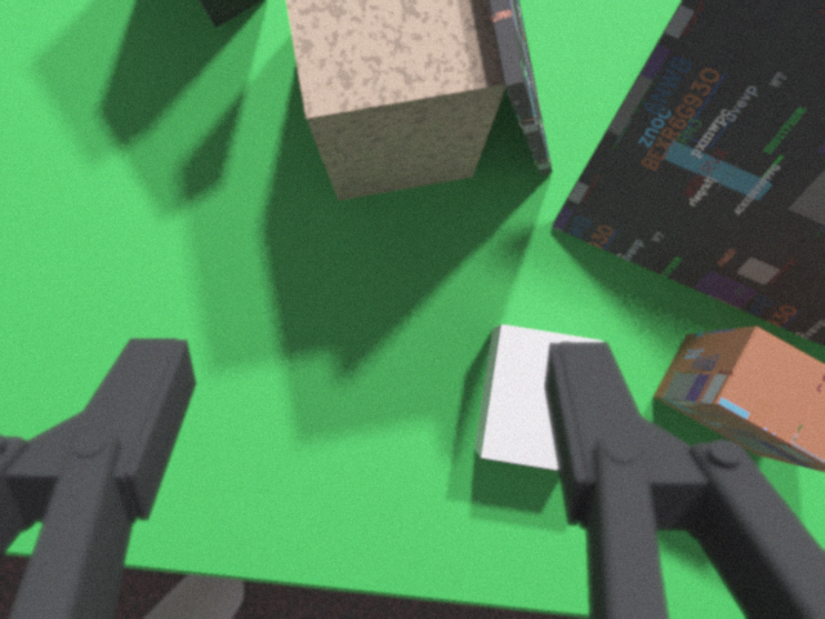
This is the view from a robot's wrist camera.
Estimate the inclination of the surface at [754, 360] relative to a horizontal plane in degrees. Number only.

0

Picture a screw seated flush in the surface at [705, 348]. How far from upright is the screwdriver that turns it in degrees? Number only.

90

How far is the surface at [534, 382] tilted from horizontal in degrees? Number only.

0

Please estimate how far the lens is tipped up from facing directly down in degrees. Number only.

4

